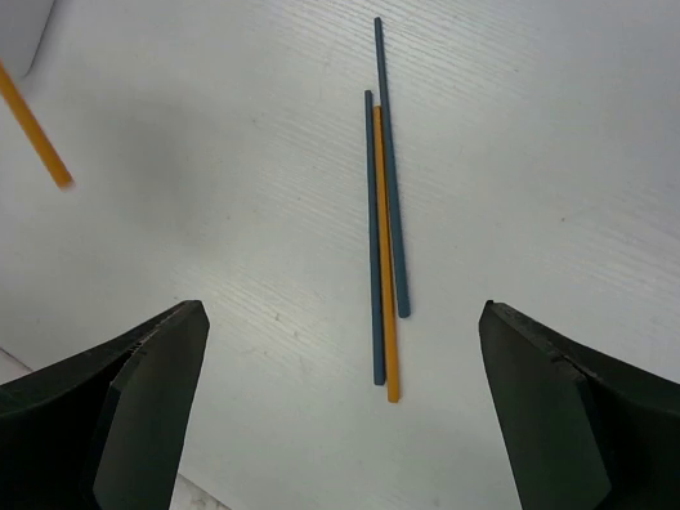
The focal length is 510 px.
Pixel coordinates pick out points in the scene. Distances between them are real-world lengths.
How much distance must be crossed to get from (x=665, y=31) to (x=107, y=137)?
36.4cm

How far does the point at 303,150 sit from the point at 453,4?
4.97 inches

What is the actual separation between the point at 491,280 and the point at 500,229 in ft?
0.100

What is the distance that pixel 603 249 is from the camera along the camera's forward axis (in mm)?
285

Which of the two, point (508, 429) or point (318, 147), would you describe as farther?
point (318, 147)

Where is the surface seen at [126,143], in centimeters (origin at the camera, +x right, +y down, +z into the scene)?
(-15.6, -8.1, 36.7)

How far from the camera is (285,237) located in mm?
339

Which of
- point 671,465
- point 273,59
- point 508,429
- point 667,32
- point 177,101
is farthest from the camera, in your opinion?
point 177,101

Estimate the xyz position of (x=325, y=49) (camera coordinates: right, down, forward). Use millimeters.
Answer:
(-9, -131, 319)

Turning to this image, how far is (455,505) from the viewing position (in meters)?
0.324

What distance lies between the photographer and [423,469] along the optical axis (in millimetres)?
327

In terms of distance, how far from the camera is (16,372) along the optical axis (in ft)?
1.366

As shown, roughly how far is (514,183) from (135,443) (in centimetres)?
25.4

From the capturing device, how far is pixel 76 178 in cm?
38.2

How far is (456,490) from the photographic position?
1.057 ft

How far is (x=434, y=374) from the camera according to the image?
319 mm

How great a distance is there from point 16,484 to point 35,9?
0.404 meters

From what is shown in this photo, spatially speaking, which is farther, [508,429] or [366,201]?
[366,201]

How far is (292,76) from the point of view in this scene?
32.7cm

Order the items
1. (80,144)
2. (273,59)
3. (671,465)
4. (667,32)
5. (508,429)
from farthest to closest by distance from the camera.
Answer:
(80,144) > (273,59) > (667,32) > (508,429) > (671,465)

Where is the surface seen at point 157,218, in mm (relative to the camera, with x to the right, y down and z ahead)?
(-132, -27, 365)

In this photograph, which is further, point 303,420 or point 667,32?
point 303,420

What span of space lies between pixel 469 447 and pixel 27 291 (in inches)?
14.00
